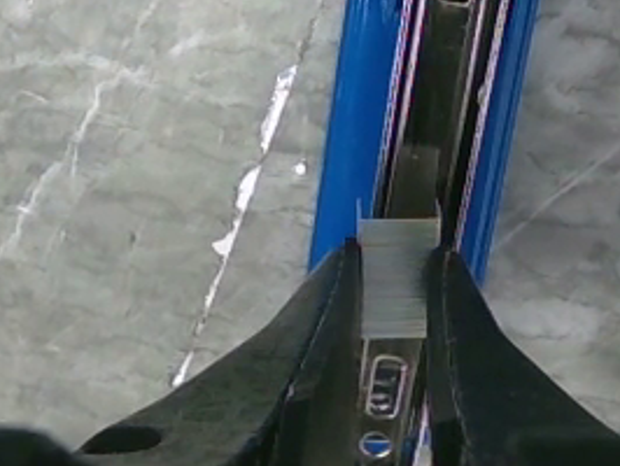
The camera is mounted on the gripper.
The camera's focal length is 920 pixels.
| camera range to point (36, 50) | 6.9 inches |
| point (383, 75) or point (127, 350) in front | point (383, 75) |
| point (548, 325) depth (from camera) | 7.7 inches |
